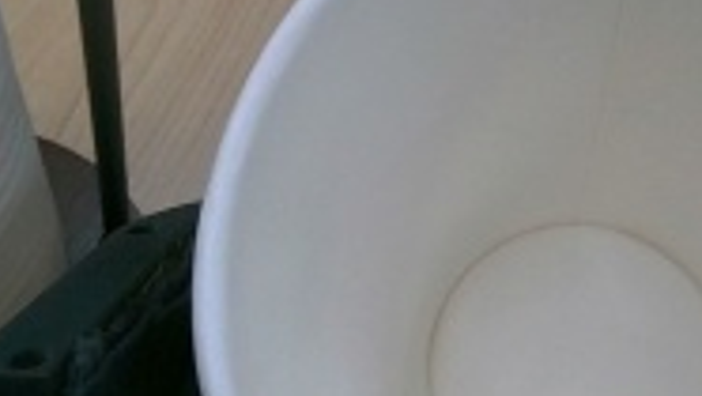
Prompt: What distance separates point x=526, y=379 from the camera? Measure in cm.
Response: I'd say 11.2 cm.

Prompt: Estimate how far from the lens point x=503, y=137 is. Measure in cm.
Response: Close to 9.5 cm.

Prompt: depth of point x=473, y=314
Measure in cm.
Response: I'd estimate 11.5 cm.

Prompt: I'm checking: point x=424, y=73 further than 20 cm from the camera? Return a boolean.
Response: False

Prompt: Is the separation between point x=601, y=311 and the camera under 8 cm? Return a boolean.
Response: False

